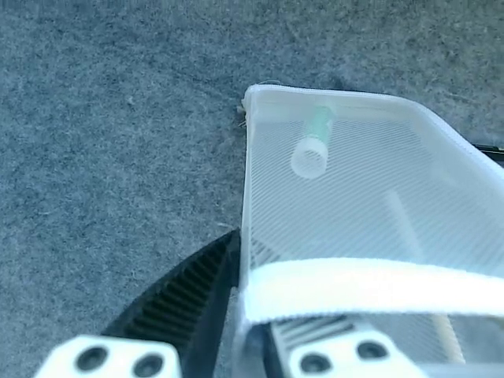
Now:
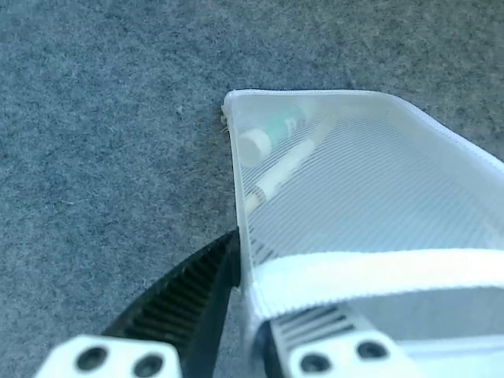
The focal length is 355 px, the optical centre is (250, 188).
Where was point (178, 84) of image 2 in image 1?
[124, 74]
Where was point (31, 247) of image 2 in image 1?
[21, 262]
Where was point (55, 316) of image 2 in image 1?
[58, 321]
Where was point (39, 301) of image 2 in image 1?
[40, 310]
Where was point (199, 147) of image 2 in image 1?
[158, 134]
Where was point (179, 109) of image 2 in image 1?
[131, 100]
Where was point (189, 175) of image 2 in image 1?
[154, 164]
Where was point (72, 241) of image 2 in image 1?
[57, 249]
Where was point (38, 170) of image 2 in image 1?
[9, 188]
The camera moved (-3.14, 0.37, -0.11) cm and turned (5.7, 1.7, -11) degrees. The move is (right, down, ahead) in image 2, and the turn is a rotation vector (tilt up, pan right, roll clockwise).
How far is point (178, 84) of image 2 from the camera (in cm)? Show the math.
Same point in image 1: (124, 74)
Lens distortion: small
Without the rotation = (124, 74) rotated by (-5.7, -1.7, 11) degrees = (136, 89)
Shift in x = 136 − 178 = -42 px
Pixels from centre = 136 − 250 = -114 px
Depth = (focal length × move right − pixels from centre × move ahead) / shift = (355 × (-3.14) − (-114) × (-0.11)) / (-42) = (-1114.7 − 12.54) / (-42) = -1127.24 / (-42) = 26.8 cm
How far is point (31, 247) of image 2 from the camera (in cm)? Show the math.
Same point in image 1: (21, 262)
Lens distortion: small
Without the rotation = (21, 262) rotated by (-5.7, -1.7, 11) degrees = (-13, 253)
Shift in x = -13 − 31 = -44 px
Pixels from centre = -13 − 250 = -263 px
Depth = (focal length × move right − pixels from centre × move ahead) / shift = (355 × (-3.14) − (-263) × (-0.11)) / (-44) = (-1114.7 − 28.93) / (-44) = -1143.63 / (-44) = 26.0 cm
